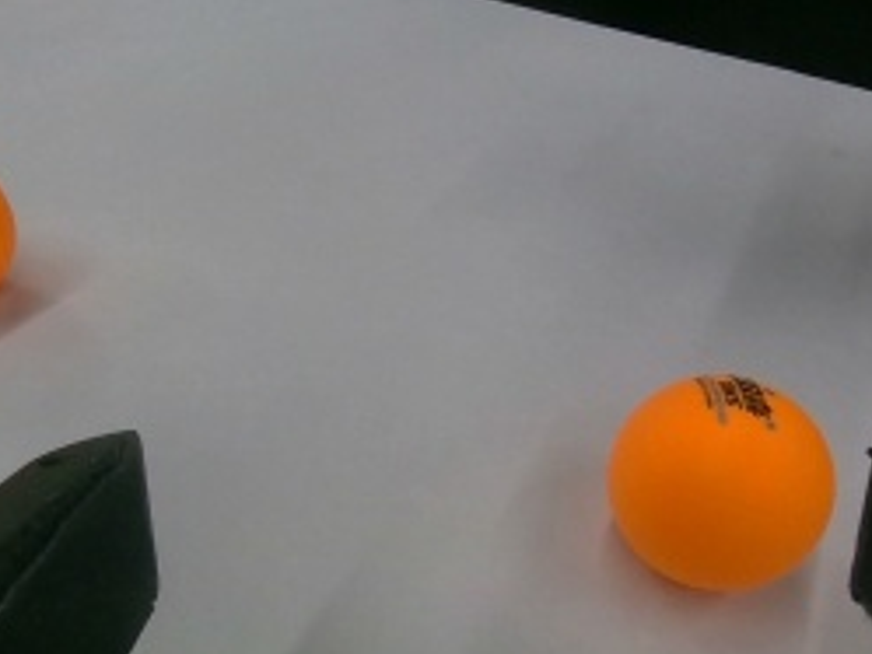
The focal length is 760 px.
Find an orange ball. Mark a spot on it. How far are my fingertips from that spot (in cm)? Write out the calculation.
Where the fingertips would meet: pixel (488, 463), depth ≈ 11.4 cm
Orange ball: pixel (719, 459), depth ≈ 12.8 cm
Ahead = object depth - fingertip depth = 12.8 - 11.4 = 1.4 cm
Right of the fingertips ≈ 4.0 cm
Down from the fingertips ≈ 0.0 cm
Total distance = √(ahead² + right² + down²) = √(1.4² + 4.0² + 0.0²) = 4.2 cm
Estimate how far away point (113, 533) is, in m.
0.079
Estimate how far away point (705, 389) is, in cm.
13.6
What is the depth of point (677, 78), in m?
0.357
